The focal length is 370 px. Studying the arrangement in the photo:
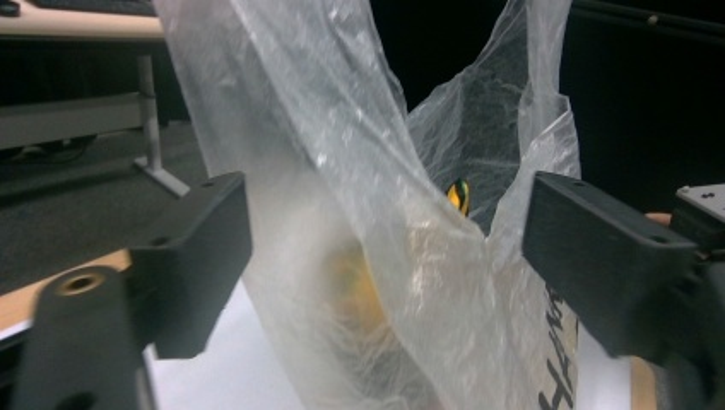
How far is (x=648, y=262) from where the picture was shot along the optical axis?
6.9 centimetres

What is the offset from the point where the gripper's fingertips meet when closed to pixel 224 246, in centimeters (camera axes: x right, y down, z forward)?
(-3.8, 1.5, -1.7)

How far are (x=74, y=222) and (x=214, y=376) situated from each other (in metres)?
1.470

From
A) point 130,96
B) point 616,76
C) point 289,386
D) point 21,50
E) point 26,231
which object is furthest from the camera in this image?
point 130,96

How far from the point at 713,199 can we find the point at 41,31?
1.266 meters

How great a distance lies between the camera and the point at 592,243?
3.27 inches

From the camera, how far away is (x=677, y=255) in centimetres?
6.7

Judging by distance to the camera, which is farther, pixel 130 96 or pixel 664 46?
pixel 130 96

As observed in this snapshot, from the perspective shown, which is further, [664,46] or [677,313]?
[664,46]

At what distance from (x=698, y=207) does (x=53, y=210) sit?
1.891m

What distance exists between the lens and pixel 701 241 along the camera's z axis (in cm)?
35.1

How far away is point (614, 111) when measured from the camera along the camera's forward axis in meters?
0.941

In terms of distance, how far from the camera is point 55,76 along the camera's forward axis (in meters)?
1.645

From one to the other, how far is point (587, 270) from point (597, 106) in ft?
3.527

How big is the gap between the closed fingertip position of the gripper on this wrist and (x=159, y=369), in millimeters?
317

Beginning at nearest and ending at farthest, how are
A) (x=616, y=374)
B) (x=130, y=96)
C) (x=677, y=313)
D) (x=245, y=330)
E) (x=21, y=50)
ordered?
(x=677, y=313), (x=245, y=330), (x=616, y=374), (x=21, y=50), (x=130, y=96)

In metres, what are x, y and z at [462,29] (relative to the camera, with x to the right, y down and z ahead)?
(0.286, -0.502, 1.056)

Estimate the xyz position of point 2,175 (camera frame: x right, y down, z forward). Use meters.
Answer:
(-1.541, -0.129, 1.579)

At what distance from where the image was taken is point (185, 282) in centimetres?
7.1

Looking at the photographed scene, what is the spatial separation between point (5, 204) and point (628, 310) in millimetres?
1978

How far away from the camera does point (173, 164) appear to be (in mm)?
1894

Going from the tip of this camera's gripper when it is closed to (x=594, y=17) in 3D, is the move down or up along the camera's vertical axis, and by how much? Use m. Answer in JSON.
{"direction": "up", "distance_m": 0.461}

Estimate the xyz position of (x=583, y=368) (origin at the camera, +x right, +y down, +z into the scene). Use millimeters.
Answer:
(252, 185, 418)

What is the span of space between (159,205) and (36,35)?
2.866 feet

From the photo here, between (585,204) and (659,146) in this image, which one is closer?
(585,204)

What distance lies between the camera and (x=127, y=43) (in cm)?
99.0

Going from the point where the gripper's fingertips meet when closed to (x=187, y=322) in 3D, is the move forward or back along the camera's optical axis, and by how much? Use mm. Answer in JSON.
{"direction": "back", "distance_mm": 34}
